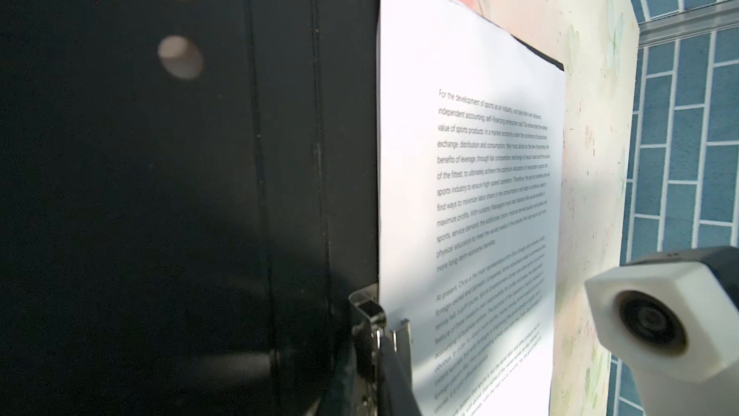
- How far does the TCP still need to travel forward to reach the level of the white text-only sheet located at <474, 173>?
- Roughly 67 mm
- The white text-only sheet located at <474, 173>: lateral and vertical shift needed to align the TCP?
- 57 mm to the right; 28 mm up
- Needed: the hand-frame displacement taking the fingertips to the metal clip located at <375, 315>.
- 4 mm to the right; 17 mm up; 2 mm back
